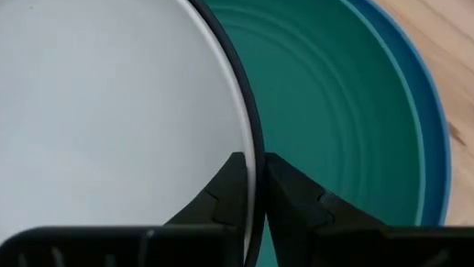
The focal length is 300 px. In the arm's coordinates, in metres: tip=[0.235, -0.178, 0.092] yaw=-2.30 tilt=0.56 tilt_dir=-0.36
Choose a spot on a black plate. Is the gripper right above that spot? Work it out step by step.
Black plate: pixel (256, 132)
Spot straight below the gripper: (277, 161)
Offset right in the picture ≈ -0.002 m
Offset up in the picture ≈ 0.011 m
Picture right, in the arm's axes = (cos(yaw), sin(yaw)) = (cos(-2.30), sin(-2.30)) = (-0.666, -0.746)
Picture up, in the arm's axes = (-sin(yaw), cos(yaw)) = (0.746, -0.666)
Move = offset right * picture right + offset up * picture up = -0.002 * (-0.666, -0.746) + 0.011 * (0.746, -0.666) = (0.010, -0.006) m
New position = tip + move = (0.235, -0.178) + (0.010, -0.006) = (0.245, -0.184) m
Distance to move = sqrt(0.010^2 + (-0.006)^2) = 0.012 m
Lined up (within 0.02 m)? 0.012 < 0.02, so yes
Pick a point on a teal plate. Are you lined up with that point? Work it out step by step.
Teal plate: pixel (335, 83)
Spot straight below the gripper: (277, 161)
Offset right in the picture ≈ 0.037 m
Offset up in the picture ≈ 0.050 m
Picture right, in the arm's axes = (cos(yaw), sin(yaw)) = (cos(-2.30), sin(-2.30)) = (-0.666, -0.746)
Picture up, in the arm's axes = (-sin(yaw), cos(yaw)) = (0.746, -0.666)
Move = offset right * picture right + offset up * picture up = 0.037 * (-0.666, -0.746) + 0.050 * (0.746, -0.666) = (0.013, -0.061) m
New position = tip + move = (0.235, -0.178) + (0.013, -0.061) = (0.248, -0.239) m
Distance to move = sqrt(0.013^2 + (-0.061)^2) = 0.062 m
Lined up (within 0.02 m)? 0.062 >= 0.02, so no
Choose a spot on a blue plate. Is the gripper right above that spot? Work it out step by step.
Blue plate: pixel (418, 102)
Spot straight below the gripper: (277, 161)
Offset right in the picture ≈ 0.084 m
Offset up in the picture ≈ 0.035 m
Picture right, in the arm's axes = (cos(yaw), sin(yaw)) = (cos(-2.30), sin(-2.30)) = (-0.666, -0.746)
Picture up, in the arm's axes = (-sin(yaw), cos(yaw)) = (0.746, -0.666)
Move = offset right * picture right + offset up * picture up = 0.084 * (-0.666, -0.746) + 0.035 * (0.746, -0.666) = (-0.030, -0.086) m
New position = tip + move = (0.235, -0.178) + (-0.030, -0.086) = (0.205, -0.264) m
Distance to move = sqrt((-0.030)^2 + (-0.086)^2) = 0.091 m
Lined up (within 0.02 m)? 0.091 >= 0.02, so no
